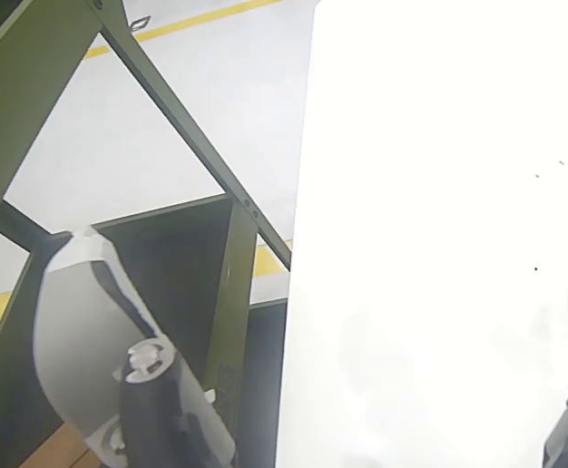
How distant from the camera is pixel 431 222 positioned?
0.334 m

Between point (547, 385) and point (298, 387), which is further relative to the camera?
point (298, 387)

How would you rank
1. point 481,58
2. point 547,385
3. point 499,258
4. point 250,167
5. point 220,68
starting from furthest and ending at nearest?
1. point 220,68
2. point 250,167
3. point 481,58
4. point 499,258
5. point 547,385

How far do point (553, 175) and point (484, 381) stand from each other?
171 mm

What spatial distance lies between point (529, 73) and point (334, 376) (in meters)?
0.330

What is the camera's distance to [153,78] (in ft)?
1.648

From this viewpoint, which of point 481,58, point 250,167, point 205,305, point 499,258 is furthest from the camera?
point 250,167

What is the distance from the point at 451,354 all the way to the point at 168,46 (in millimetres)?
2411

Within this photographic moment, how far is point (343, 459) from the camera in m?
0.266

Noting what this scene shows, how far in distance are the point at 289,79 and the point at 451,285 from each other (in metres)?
1.613

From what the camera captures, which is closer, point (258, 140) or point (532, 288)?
point (532, 288)

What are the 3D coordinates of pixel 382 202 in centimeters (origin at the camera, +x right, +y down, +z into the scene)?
(8.3, -2.7, 36.7)

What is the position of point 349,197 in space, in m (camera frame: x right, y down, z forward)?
(0.058, -0.033, 0.386)

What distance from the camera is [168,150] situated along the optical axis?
1.820m

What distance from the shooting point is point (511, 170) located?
0.326m

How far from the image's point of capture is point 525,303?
0.874 ft

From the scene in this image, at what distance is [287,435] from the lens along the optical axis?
289 mm

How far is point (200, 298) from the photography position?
615 millimetres

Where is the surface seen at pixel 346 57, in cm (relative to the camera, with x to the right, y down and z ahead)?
(7.0, -20.4, 50.2)

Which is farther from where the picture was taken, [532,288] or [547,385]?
[532,288]

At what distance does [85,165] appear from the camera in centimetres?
200.1

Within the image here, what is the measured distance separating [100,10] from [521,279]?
0.444m

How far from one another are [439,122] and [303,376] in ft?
0.838
